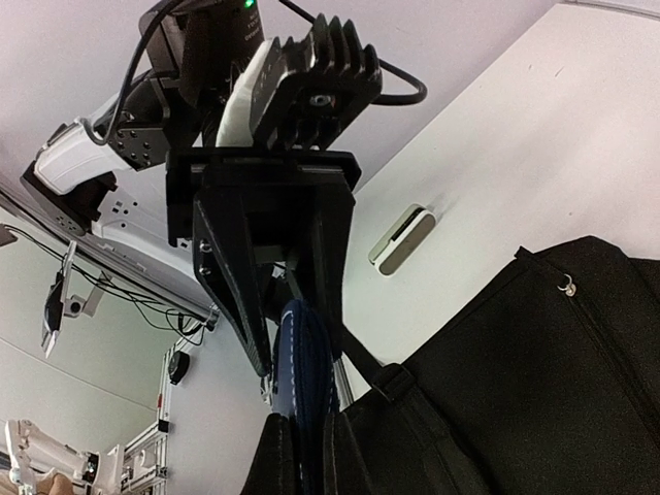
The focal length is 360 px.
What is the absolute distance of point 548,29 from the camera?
46.5cm

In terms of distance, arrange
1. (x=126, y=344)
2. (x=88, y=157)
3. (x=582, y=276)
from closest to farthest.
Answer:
(x=582, y=276)
(x=88, y=157)
(x=126, y=344)

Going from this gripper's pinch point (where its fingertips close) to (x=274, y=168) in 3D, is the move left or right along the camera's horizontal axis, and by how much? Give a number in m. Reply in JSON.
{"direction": "left", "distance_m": 0.025}

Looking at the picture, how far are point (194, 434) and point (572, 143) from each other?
2.625ft

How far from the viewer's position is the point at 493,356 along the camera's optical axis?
25.2cm

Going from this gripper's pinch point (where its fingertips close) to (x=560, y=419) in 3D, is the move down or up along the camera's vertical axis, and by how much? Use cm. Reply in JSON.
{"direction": "down", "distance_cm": 7.1}

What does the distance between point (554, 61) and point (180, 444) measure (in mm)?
995

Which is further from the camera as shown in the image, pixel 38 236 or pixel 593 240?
pixel 38 236

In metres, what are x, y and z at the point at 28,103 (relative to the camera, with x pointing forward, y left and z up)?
(0.450, 0.530, 0.260)

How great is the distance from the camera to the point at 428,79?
56.6cm

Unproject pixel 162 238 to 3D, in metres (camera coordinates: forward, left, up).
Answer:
(0.438, 0.212, 0.013)

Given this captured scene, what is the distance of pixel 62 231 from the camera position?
0.607 meters

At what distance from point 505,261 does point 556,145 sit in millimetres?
169

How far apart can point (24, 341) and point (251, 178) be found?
190.5 cm

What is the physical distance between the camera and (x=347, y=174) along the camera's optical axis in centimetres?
19.1

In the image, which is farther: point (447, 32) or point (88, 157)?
point (447, 32)

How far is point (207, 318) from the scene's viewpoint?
776 millimetres

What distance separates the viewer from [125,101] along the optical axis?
223 mm

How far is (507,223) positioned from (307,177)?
0.303m

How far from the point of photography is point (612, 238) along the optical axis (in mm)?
266

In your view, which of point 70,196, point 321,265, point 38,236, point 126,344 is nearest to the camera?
point 321,265

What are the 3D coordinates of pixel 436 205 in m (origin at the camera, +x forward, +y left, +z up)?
(0.479, -0.160, 0.060)

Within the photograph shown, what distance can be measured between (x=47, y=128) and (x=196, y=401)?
62.0 centimetres

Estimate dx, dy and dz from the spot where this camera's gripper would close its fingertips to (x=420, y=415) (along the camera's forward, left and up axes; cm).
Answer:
(17.9, -8.1, -9.1)

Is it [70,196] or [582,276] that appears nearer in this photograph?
[582,276]

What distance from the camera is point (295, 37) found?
493 millimetres

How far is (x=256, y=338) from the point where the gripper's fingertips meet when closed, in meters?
0.061
